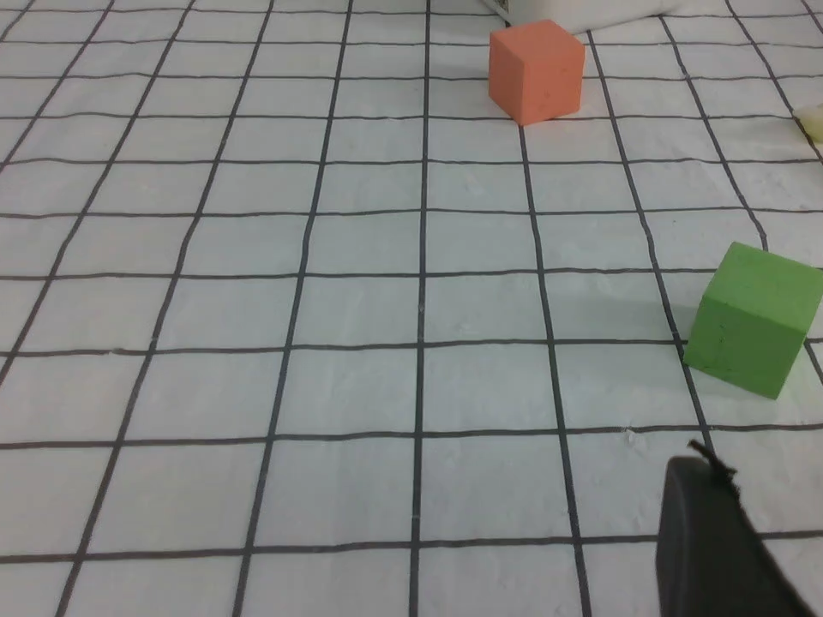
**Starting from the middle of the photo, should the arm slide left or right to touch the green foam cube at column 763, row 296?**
right

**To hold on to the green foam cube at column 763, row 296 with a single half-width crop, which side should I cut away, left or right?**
left

